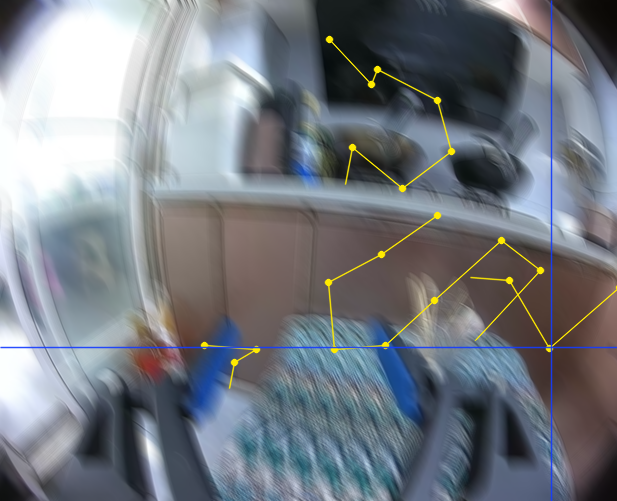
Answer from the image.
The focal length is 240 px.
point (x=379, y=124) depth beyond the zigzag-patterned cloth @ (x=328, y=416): 58 centimetres
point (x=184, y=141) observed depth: 56 centimetres
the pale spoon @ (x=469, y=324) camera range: 34 centimetres
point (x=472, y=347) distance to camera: 45 centimetres
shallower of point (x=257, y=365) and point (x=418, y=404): point (x=418, y=404)
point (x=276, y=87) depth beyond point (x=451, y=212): 49 centimetres
